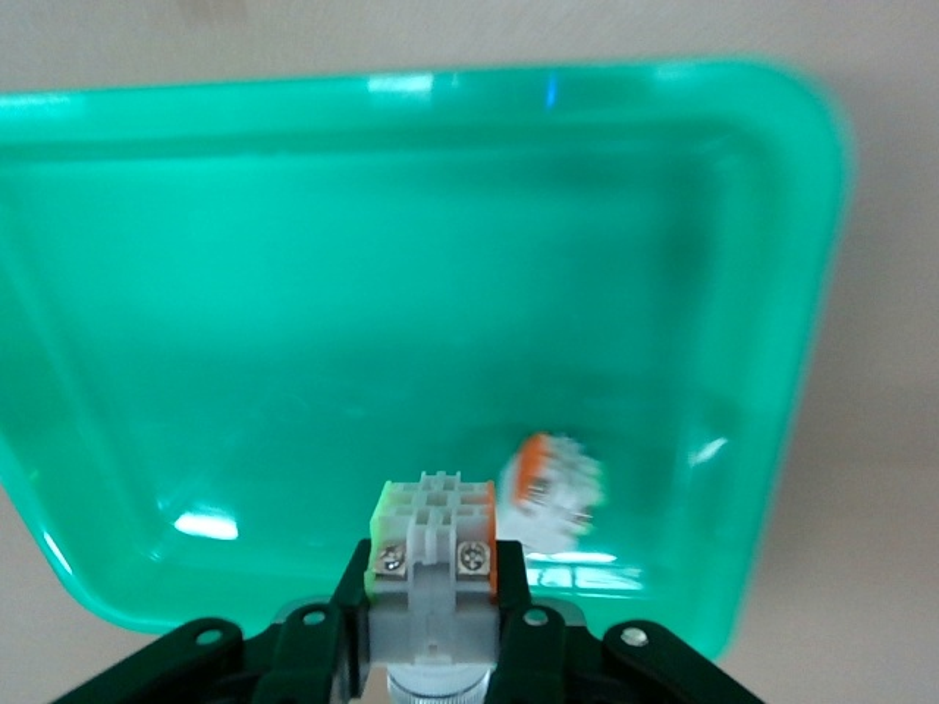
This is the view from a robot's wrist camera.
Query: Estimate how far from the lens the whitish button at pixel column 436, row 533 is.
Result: That's 0.130 m.
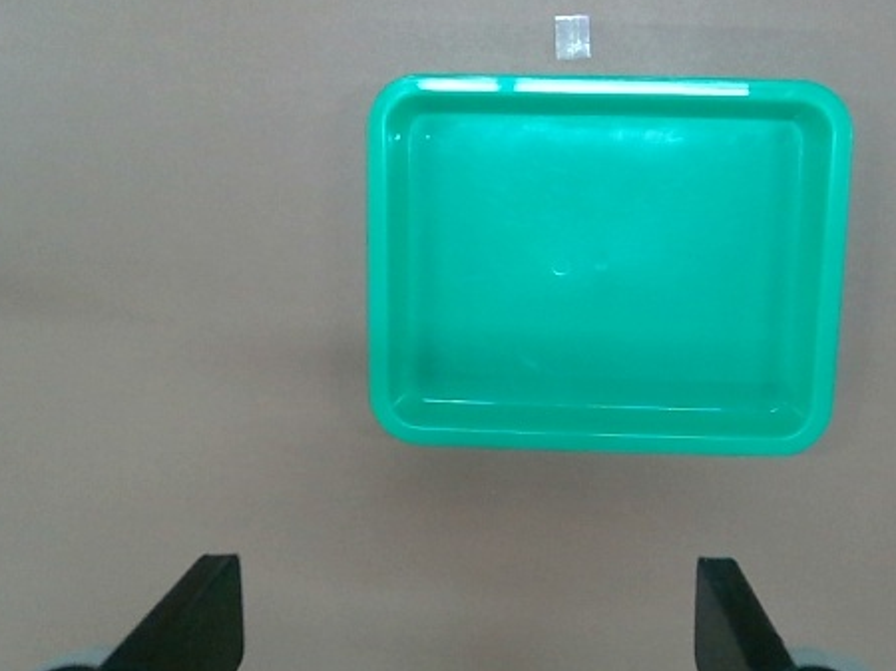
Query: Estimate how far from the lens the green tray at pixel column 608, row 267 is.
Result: That's 0.573 m.
